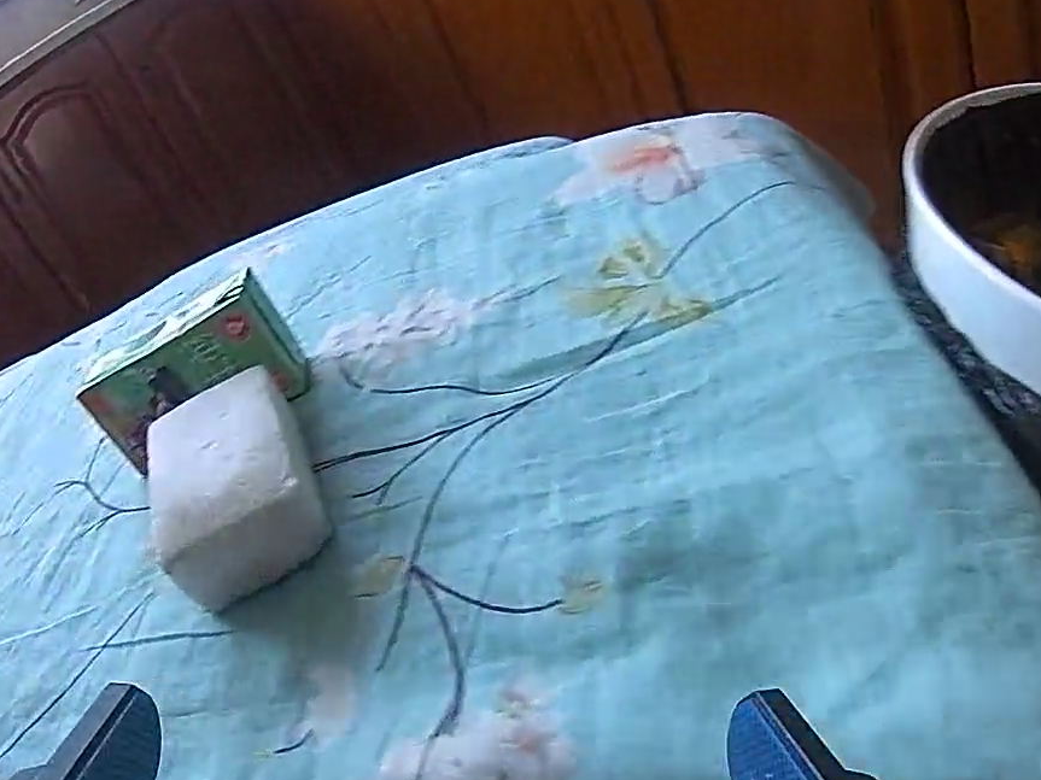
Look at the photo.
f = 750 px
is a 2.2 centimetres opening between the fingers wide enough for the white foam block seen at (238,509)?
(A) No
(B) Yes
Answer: A
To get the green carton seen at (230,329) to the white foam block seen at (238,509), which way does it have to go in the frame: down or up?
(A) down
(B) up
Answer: A
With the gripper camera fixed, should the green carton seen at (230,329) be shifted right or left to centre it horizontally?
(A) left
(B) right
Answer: B
